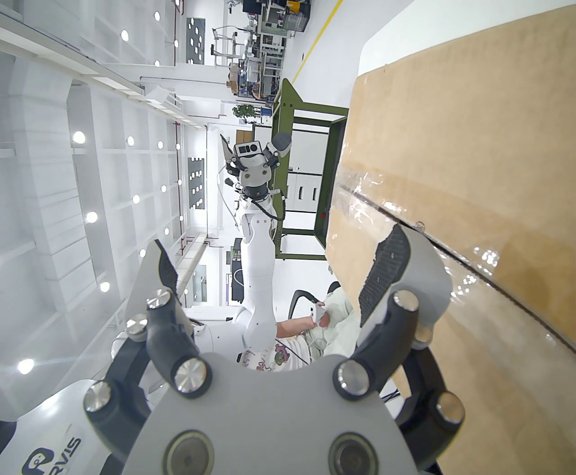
What's the camera depth reading for the spot at (123, 53)?
1) 733.9 centimetres
2) 1332.0 centimetres
3) 2417.5 centimetres
4) 404.4 centimetres
4
Is the spot at (358, 278) further away from the camera than the spot at (119, 251)?
1) Yes
2) No
2
Could you estimate how far the spot at (443, 197) is from the camera?
1) 7.2 centimetres
2) 12.1 centimetres
3) 4.2 centimetres
2
dist the spot at (443, 197) to the spot at (382, 213)?
1) 10.2 centimetres
2) 6.3 centimetres
2
Give an estimate of the distance between the spot at (319, 441) and the spot at (119, 251).
1) 274.5 centimetres
2) 60.8 centimetres
3) 583.3 centimetres
4) 129.2 centimetres
3
Does the spot at (328, 171) appear deeper in the image than the spot at (382, 213)?
1) Yes
2) No
1
